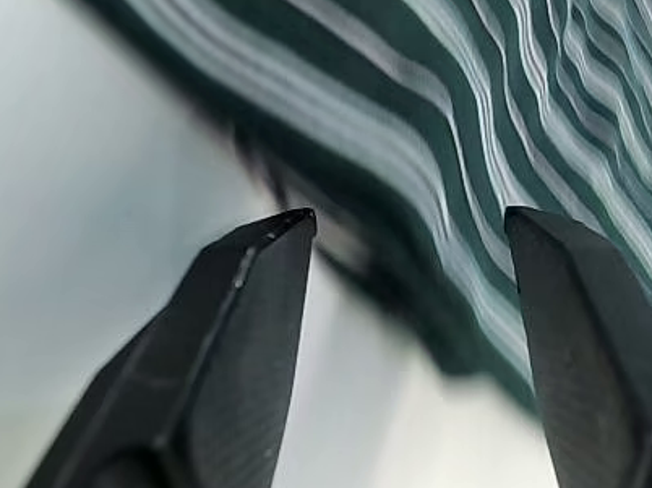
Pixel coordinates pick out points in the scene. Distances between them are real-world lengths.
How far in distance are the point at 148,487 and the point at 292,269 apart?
4.1cm

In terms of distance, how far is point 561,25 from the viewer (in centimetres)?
17.8

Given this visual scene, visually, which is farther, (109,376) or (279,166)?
(279,166)

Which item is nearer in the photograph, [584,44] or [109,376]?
[109,376]

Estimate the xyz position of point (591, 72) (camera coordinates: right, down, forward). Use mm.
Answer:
(112, -73, 193)

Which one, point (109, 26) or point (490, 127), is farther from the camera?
point (490, 127)

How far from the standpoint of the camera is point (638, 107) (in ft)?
0.686

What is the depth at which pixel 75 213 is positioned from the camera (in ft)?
0.316

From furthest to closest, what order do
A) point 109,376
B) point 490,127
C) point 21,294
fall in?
point 490,127 → point 21,294 → point 109,376

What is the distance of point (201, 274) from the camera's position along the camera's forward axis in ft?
0.233

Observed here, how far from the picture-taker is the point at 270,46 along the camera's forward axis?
10.5 cm

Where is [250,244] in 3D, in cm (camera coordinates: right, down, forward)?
(-1.1, 0.0, 7.7)

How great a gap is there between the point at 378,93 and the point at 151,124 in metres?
0.048

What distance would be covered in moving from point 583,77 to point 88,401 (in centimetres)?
20.3

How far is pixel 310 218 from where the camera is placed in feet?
0.306

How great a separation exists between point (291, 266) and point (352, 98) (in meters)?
0.042

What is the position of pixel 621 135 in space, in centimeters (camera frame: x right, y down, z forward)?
(13.1, -4.8, 20.1)

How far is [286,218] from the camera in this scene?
91 mm

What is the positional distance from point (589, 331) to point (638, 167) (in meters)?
0.188

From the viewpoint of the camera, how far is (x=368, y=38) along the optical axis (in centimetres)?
11.1

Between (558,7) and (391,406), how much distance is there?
15.9 centimetres

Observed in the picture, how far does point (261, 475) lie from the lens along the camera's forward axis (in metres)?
0.077

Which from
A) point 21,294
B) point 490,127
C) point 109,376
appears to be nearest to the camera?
point 109,376
